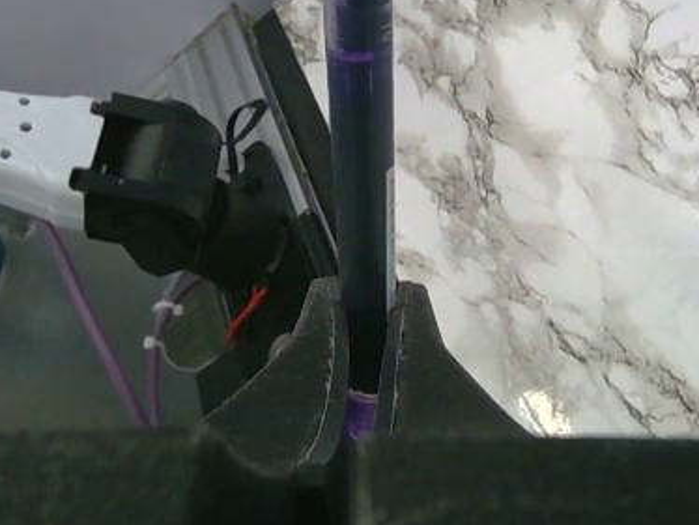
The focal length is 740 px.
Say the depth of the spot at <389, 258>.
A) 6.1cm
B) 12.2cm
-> B
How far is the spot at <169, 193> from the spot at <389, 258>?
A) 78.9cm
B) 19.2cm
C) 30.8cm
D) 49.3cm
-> C
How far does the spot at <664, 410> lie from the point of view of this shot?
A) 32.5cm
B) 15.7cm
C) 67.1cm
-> A
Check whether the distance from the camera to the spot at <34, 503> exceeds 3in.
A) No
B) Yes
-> A
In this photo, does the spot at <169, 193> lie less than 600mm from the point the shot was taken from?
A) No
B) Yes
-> B
